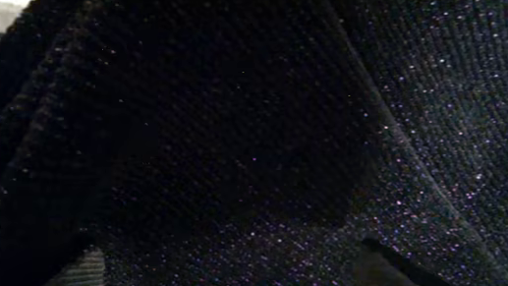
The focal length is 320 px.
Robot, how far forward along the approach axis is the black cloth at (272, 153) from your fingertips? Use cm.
1.8 cm
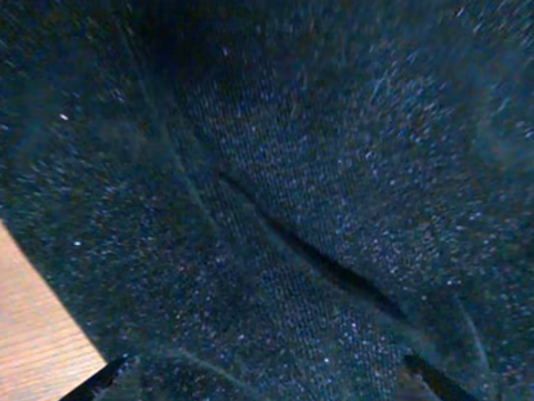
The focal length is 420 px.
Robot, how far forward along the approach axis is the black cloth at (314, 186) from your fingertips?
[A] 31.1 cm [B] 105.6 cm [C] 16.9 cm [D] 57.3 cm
[C]
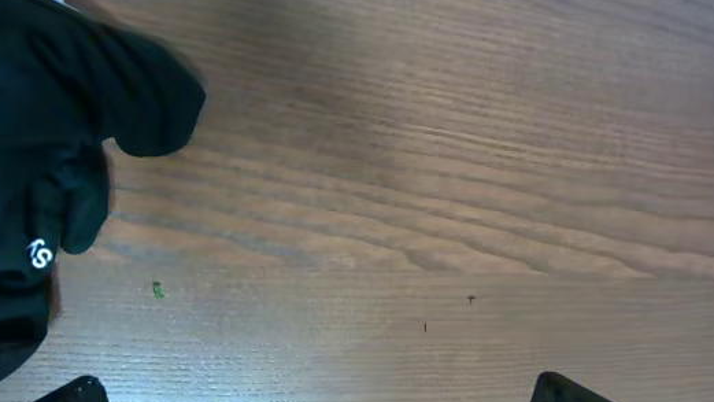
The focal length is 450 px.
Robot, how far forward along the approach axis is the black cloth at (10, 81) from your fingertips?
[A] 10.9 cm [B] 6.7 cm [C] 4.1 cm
[A]
